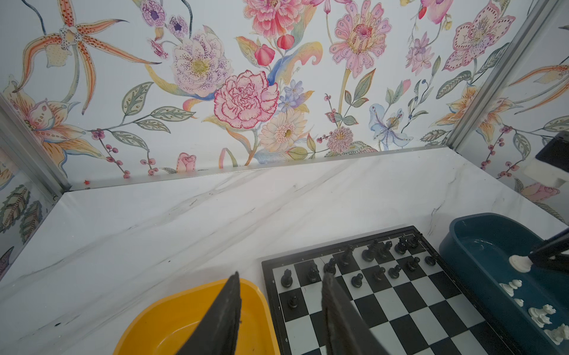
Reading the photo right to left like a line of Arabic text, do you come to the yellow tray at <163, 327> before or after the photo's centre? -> after
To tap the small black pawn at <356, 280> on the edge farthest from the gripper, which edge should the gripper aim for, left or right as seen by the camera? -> right
